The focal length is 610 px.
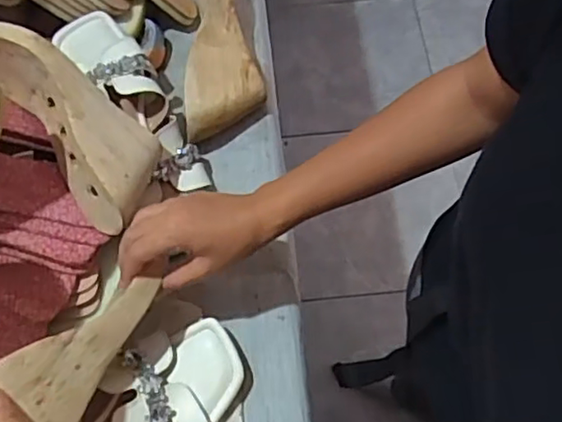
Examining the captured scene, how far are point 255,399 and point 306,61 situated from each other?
1.213 meters

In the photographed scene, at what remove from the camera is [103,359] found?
0.470 metres

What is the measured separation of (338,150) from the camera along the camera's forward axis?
0.471m

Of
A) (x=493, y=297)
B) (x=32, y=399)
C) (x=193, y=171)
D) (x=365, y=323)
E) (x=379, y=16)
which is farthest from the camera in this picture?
(x=379, y=16)

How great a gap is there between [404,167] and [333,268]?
3.022ft

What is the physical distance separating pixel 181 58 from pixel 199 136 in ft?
0.437

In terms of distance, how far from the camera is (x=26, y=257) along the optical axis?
53.0 cm

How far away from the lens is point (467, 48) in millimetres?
1551

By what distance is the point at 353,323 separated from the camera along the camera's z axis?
1301mm

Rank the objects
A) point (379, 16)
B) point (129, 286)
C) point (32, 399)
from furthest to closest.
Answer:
point (379, 16) > point (129, 286) > point (32, 399)

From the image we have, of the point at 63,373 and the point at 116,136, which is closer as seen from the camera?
the point at 63,373

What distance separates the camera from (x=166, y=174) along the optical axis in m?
0.579

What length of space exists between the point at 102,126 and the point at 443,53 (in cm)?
123.4

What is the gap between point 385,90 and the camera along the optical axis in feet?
5.132

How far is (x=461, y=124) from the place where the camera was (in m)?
0.429

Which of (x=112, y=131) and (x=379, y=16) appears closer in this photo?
(x=112, y=131)

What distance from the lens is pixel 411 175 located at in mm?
468

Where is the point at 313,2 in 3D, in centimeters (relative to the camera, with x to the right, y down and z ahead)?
(9.0, -58.1, 164.4)

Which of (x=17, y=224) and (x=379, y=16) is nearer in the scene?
(x=17, y=224)

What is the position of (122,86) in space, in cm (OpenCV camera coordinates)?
(-15.2, -11.9, 57.1)

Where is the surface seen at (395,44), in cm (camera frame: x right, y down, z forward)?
(31.1, -45.4, 161.8)

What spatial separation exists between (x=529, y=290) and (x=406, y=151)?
0.554 feet

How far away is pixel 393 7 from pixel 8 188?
1349 millimetres
